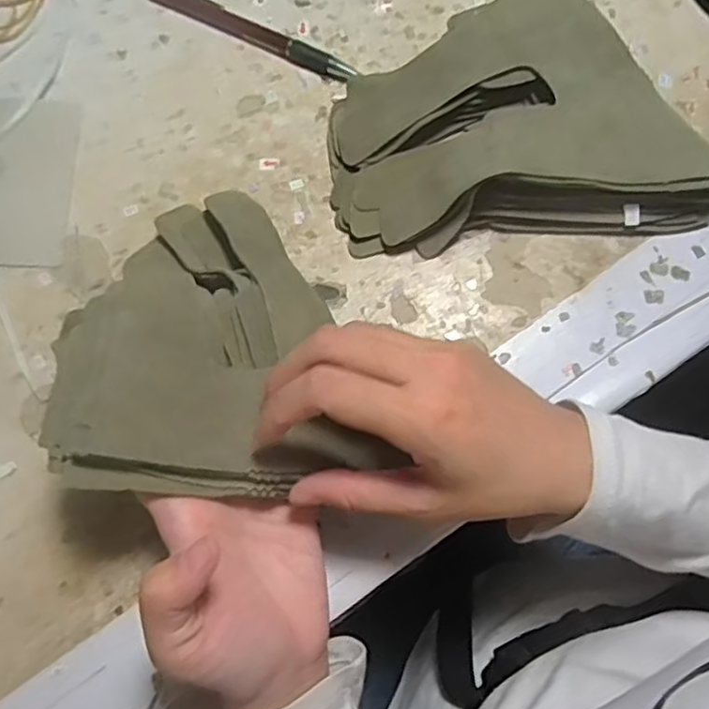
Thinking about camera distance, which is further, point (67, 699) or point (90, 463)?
point (67, 699)

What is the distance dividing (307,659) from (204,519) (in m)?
0.075

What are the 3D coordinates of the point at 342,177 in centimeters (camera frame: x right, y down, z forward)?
(-0.6, -9.7, 36.1)

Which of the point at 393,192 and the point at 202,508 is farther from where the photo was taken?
the point at 393,192

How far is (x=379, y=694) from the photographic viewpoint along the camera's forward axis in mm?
465

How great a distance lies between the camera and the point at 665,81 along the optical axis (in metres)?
0.370

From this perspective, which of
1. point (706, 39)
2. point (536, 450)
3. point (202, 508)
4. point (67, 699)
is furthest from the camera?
point (706, 39)

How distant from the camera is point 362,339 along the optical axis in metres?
0.258

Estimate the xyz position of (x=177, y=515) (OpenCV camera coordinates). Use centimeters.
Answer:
(-7.2, 6.6, 27.6)

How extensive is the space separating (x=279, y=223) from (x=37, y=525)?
193 millimetres

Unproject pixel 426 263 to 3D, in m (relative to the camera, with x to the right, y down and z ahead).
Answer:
(0.039, -0.049, 0.352)

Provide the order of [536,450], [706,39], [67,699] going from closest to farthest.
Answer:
[536,450], [67,699], [706,39]

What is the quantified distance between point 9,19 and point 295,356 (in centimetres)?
30.1

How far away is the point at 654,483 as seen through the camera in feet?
0.879

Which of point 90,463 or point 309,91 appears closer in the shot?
point 90,463

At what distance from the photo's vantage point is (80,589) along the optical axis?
323 mm

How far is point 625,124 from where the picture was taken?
1.073 ft

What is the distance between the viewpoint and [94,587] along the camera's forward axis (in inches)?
12.71

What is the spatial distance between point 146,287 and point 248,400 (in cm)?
6.7

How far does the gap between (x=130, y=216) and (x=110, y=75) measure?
0.089 metres

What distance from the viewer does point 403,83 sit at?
1.133ft

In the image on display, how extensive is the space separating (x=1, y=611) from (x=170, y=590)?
14.3cm

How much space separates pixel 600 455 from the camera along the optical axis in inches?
10.40
